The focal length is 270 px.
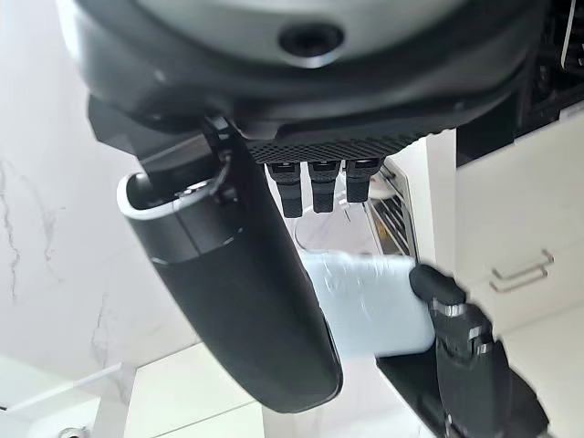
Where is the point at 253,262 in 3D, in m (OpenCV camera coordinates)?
(-0.009, 0.008, 0.064)

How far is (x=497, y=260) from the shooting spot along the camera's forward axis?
2.033ft

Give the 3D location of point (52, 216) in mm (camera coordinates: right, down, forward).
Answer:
(-701, -39, 805)

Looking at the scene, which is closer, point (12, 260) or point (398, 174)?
point (398, 174)

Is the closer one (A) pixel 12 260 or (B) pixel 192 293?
(B) pixel 192 293

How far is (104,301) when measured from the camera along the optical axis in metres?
1.065

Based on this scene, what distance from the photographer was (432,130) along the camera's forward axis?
2.41 inches

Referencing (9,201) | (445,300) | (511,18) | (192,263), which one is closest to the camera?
(511,18)

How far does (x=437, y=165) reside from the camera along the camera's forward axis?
0.365 metres

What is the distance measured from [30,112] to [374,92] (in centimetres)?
88.5

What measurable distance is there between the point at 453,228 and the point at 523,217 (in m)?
0.193

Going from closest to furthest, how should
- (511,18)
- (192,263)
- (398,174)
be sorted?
(511,18), (192,263), (398,174)

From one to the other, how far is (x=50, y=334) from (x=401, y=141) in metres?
1.520

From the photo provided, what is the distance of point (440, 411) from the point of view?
0.179 meters

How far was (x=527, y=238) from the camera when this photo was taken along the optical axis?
583 millimetres

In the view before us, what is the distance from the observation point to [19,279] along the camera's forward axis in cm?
92.1

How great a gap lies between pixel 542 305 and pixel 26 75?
1473mm

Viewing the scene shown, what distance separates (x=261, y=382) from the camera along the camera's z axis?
84 millimetres

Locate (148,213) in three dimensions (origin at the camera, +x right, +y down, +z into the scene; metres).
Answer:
(-0.029, -0.003, 0.056)

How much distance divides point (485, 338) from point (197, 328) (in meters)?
0.148

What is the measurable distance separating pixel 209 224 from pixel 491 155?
494 mm

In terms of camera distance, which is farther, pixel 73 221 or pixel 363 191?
pixel 73 221

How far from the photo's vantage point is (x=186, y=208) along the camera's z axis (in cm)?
5.6
